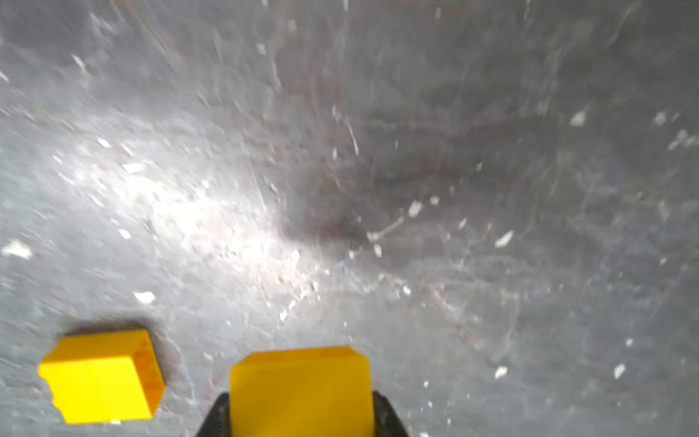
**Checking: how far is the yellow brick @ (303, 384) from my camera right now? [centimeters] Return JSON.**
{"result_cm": 9}

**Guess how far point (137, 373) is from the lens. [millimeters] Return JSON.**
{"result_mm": 145}

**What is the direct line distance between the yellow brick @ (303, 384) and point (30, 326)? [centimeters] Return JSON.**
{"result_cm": 14}

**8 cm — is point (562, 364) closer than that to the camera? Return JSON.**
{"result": false}

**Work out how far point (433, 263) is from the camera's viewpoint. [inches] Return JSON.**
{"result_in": 6}

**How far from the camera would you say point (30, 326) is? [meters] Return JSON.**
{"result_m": 0.15}

